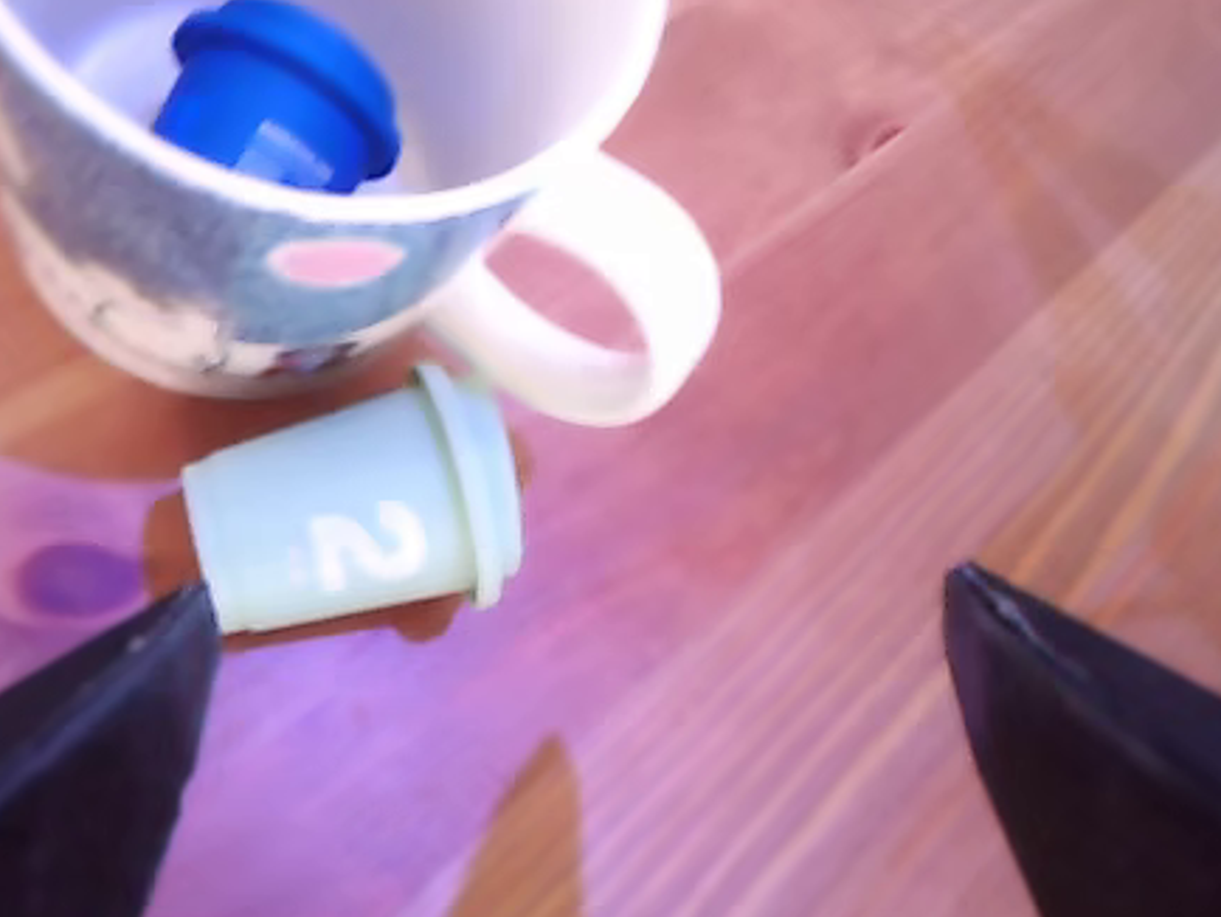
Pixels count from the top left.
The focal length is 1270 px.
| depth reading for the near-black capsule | no near-black capsule in this image |
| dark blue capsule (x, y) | [277, 99] |
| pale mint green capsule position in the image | [361, 530] |
